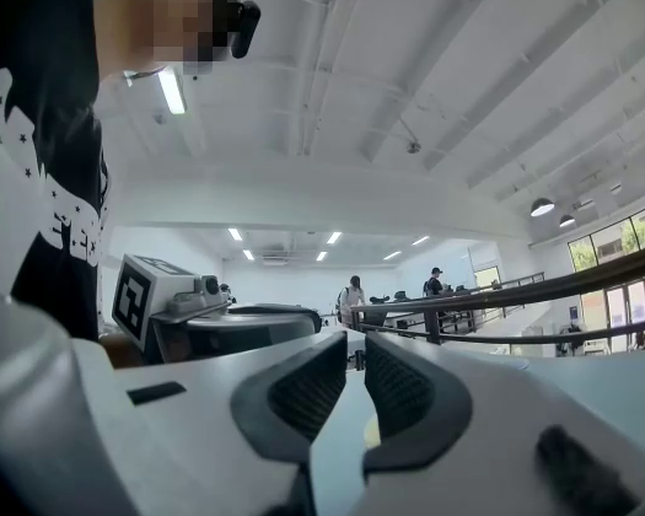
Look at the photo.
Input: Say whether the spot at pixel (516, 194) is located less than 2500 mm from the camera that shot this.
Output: No
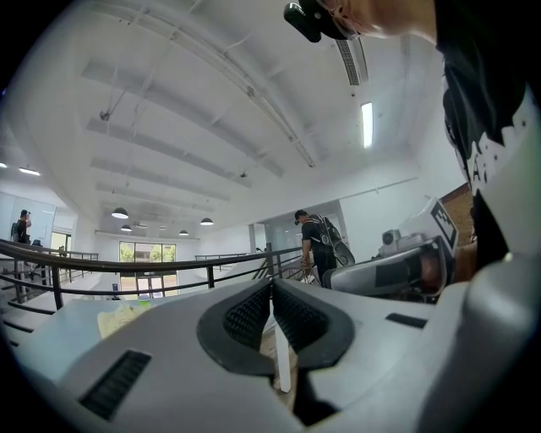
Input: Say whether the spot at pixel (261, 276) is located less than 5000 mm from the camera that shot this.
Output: Yes
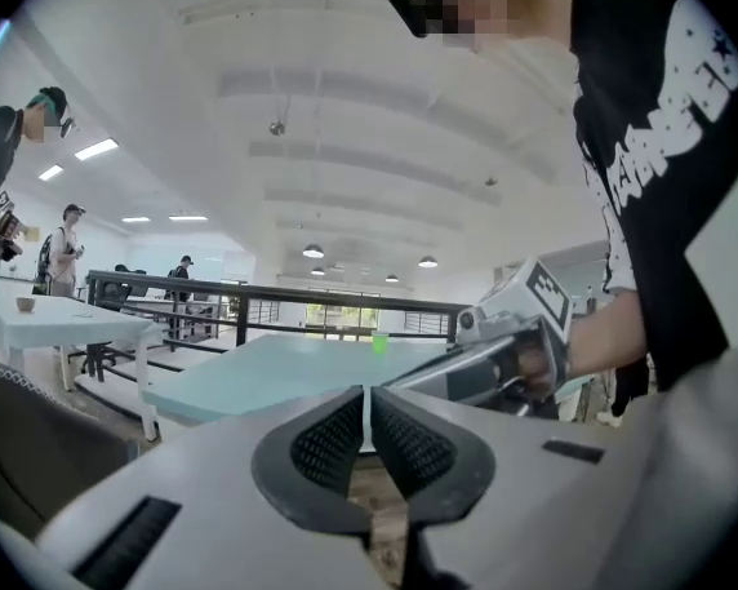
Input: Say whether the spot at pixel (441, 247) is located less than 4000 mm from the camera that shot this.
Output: No
